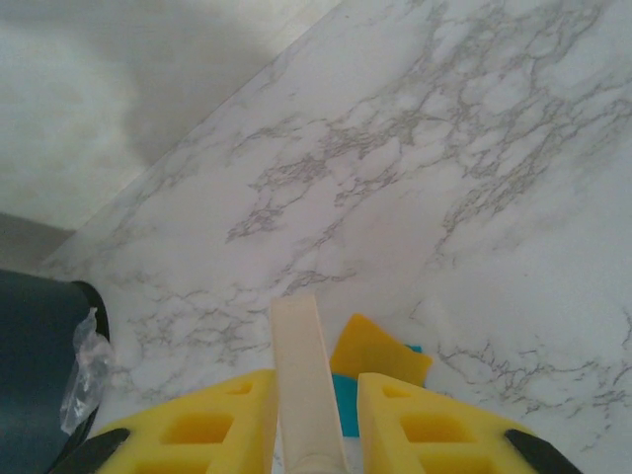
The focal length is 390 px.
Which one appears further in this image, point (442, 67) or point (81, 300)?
point (81, 300)

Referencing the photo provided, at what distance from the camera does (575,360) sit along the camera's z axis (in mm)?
191

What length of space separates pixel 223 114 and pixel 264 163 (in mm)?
106

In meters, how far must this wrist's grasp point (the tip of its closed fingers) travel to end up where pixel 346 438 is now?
0.178

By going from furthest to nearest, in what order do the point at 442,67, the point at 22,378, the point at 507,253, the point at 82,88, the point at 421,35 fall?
the point at 82,88 > the point at 22,378 > the point at 421,35 > the point at 442,67 > the point at 507,253

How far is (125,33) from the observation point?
0.342 m

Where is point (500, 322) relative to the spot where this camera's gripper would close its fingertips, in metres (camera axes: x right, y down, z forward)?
(0.102, 0.010, 0.122)

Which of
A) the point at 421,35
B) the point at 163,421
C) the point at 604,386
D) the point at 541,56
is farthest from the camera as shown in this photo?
the point at 421,35

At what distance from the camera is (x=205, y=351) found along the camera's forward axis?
13.16 inches

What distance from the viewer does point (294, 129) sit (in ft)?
1.168

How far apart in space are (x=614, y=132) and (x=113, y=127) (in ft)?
1.451

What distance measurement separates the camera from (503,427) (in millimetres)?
64

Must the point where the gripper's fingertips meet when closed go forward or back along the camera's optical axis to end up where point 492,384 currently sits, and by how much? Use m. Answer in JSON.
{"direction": "forward", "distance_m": 0.115}

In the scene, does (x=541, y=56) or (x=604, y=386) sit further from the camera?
(x=541, y=56)

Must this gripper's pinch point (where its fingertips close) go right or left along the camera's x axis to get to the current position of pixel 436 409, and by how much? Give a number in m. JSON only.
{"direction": "right", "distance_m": 0.021}

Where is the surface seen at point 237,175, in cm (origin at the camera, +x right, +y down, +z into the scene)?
(-7.7, -6.4, 38.2)

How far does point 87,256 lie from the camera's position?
50.3cm

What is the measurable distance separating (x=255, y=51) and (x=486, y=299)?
1.067 feet

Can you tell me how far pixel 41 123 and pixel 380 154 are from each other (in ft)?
1.133

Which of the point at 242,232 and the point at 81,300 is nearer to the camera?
the point at 242,232

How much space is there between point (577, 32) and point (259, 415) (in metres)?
0.291

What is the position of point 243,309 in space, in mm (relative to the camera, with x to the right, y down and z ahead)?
(-60, 58, 325)

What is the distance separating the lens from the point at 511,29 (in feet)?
0.871

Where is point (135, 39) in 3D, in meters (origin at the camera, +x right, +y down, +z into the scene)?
(-0.163, -0.182, 0.348)

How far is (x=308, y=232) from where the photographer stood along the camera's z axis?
1.020 feet

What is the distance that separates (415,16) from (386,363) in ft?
0.900

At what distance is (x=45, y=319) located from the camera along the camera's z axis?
38.4 centimetres
